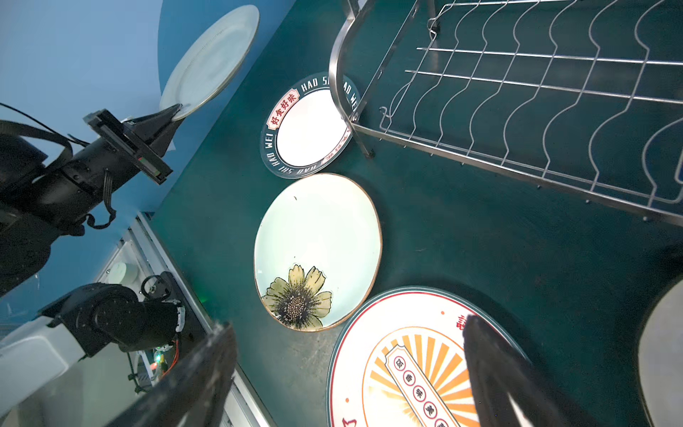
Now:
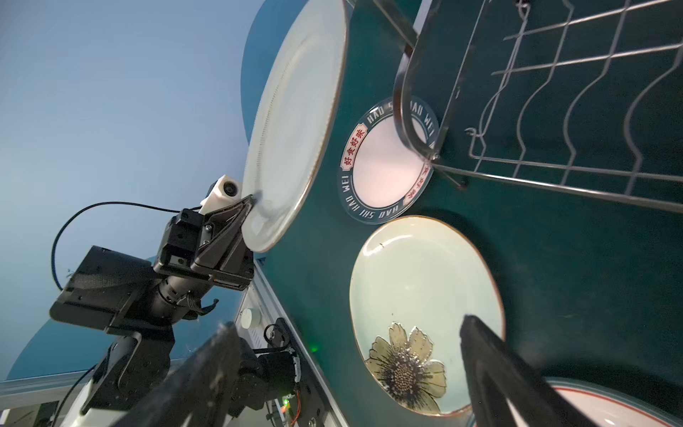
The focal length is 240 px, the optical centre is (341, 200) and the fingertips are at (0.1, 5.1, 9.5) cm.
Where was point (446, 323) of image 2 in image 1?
[339, 261]
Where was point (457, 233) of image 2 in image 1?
[360, 189]
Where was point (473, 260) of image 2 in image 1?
[369, 212]
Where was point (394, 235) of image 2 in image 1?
[307, 188]
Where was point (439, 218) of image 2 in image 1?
[348, 177]
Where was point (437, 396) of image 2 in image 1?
[321, 316]
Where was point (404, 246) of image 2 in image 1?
[315, 198]
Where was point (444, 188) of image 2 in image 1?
[356, 156]
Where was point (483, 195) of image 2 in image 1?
[384, 164]
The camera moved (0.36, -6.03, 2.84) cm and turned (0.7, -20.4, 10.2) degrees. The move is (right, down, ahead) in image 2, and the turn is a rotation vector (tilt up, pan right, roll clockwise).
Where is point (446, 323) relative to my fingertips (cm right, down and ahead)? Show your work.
Same point in image 1: (339, 261)
Lens distortion: small
Corrected for the turn = (339, 261) rotated by (-0.7, 20.4, -10.2) degrees = (440, 260)
Parallax in y = 260 - 323 = -63 px
Pixels from centre = 260 - 200 = 60 px
Depth = (focal length × move down - pixels from centre × move ahead) / parallax = (240 × (-6.03) - 60 × 2.84) / (-63) = (-1447.2 - 170.4) / (-63) = -1617.6 / (-63) = 25.7 cm
Right of the camera ≈ 11.3 cm
Down from the camera ≈ 12.4 cm
From the fingertips = (right, down, depth) - fingertips = (11.3, 12.4, 25.7) - (0.1, 5.1, 9.5) = (11.2, 7.3, 16.2) cm
Is that point where the fingertips would close? no
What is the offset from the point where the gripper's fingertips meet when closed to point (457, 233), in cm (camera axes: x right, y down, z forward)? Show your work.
Same point in image 1: (360, 189)
Lens distortion: small
Corrected for the turn = (360, 189) rotated by (-0.7, 20.4, -10.2) degrees = (450, 179)
Parallax in y = 179 - 233 = -54 px
Pixels from centre = 179 - 200 = -21 px
Depth = (focal length × move down - pixels from centre × move ahead) / parallax = (240 × (-6.03) - (-21) × 2.84) / (-54) = (-1447.2 - (-59.64)) / (-54) = -1387.56 / (-54) = 25.7 cm
Right of the camera = (x - centre x) × depth / focal length = (457 - 341) × 25.7 / 240 = 12.4 cm
Down from the camera = (y - centre y) × depth / focal length = (233 - 200) × 25.7 / 240 = 3.5 cm
From the fingertips = (right, down, depth) - fingertips = (12.4, 3.5, 25.7) - (0.1, 5.1, 9.5) = (12.3, -1.6, 16.2) cm
Is that point where the fingertips would close? no
